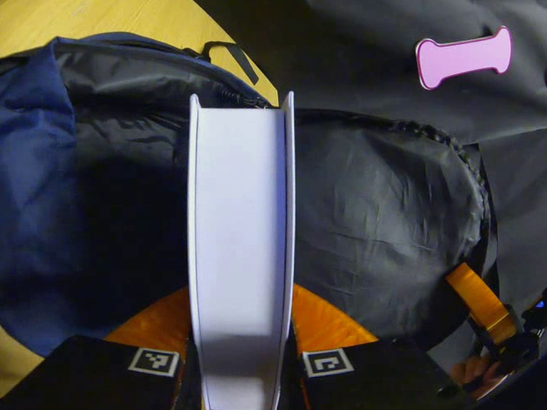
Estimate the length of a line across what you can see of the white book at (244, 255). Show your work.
Real size ≈ 4.1 cm
Edges: (188, 255), (294, 255)
Apparent size = 294 − 188 = 106 px
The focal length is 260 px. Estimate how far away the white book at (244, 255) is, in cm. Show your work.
Distance = focal length × real size / apparent size = 260 × 4.1 / 106 = 10.1 cm
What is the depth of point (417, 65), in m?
0.432
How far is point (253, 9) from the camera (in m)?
0.388
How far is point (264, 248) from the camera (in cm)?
9.7
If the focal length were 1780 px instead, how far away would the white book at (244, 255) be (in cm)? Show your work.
Distance = focal length × real size / apparent size = 1780 × 4.1 / 106 = 68.8 cm
